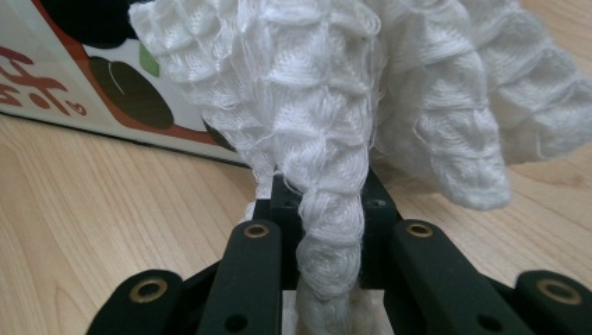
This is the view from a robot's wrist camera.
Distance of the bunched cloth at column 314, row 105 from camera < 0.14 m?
yes
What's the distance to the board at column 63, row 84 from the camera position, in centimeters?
15.5
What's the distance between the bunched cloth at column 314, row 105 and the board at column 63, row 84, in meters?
0.152
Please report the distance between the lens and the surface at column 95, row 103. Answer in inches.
6.3
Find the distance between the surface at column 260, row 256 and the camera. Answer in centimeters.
6.4
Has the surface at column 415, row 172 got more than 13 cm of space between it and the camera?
no
